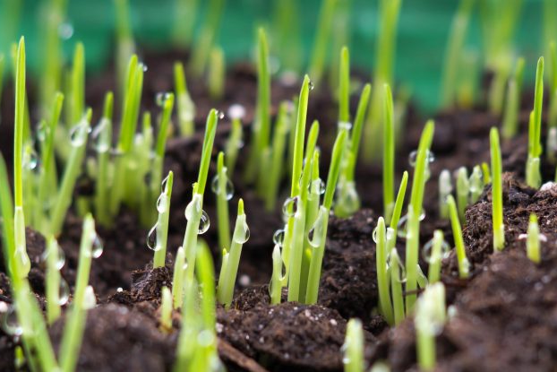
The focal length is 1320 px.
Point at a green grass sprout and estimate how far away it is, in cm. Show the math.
Location: (20, 168)
Edge pixels: (20, 275), (21, 37)
Size in pixels = sqrt((21 - 20)^2 + (275 - 37)^2) = 238 px
Real size ≈ 4.0 cm
Distance from the camera = focal length * real size / size in pixels = 1320 * 4.0 / 238 = 22.2 cm
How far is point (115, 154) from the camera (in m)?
0.28
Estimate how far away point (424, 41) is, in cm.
40.6
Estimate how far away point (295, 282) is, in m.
0.23
